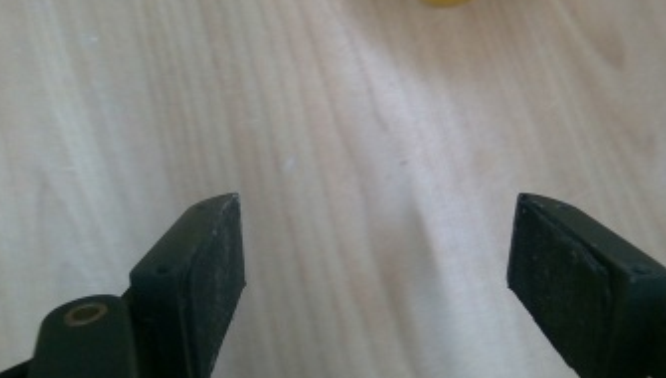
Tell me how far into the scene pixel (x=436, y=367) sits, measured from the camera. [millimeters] around 157 mm
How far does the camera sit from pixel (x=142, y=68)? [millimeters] around 167 mm
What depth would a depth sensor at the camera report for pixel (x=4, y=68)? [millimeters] around 168 mm
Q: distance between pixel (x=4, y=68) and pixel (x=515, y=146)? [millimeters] around 197 mm
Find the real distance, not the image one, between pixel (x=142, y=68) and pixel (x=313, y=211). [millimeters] around 85 mm
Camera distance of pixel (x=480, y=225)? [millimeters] around 160 mm
